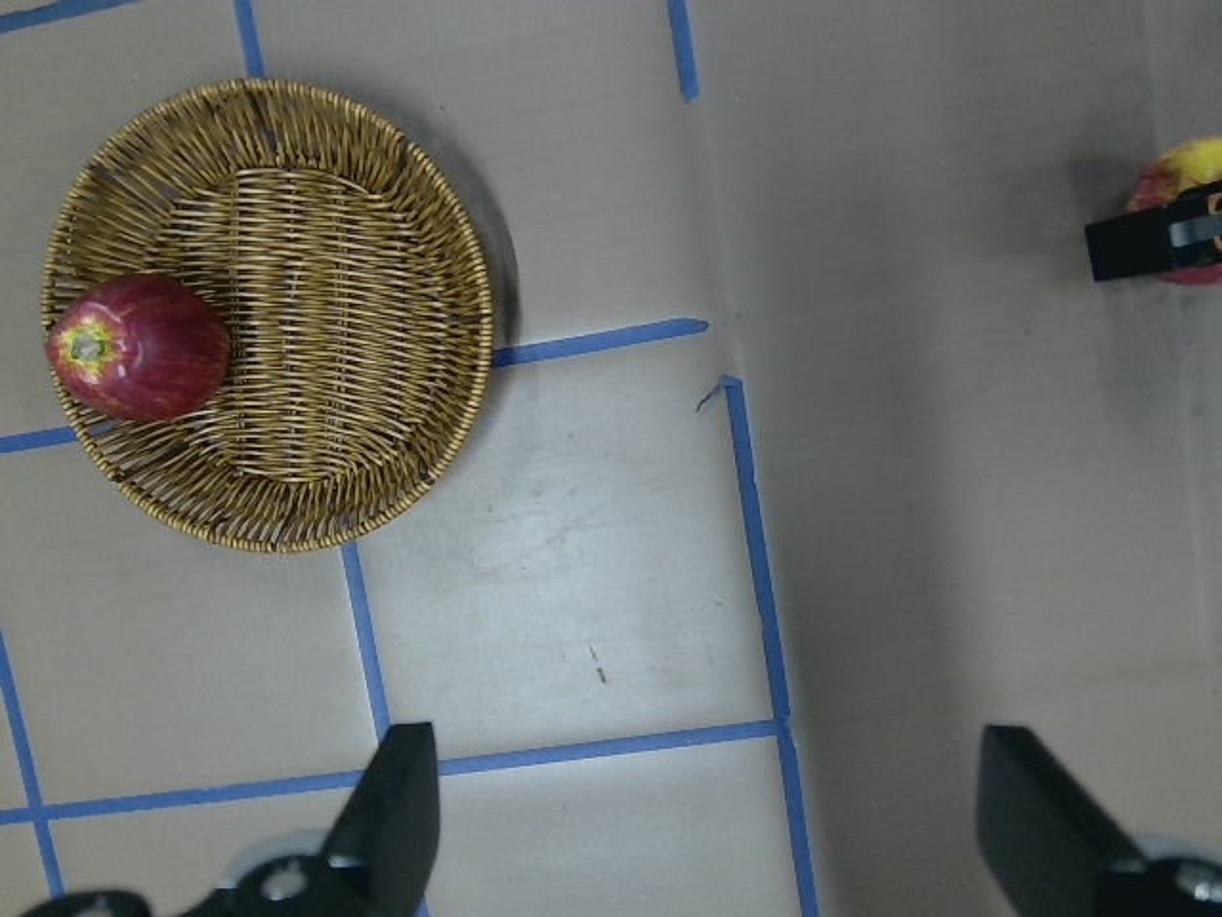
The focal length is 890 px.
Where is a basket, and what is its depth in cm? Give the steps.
Location: (264, 191)
Opposite edges: (267, 81), (267, 551)
Span in the image = 551 - 81 = 470 px
True span ~ 24.9 cm
Distance = focal length * true span / span in the image = 890 * 24.9 / 470 = 47.2 cm
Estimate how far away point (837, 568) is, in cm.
50.3
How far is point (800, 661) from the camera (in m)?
0.510
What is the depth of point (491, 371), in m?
0.507
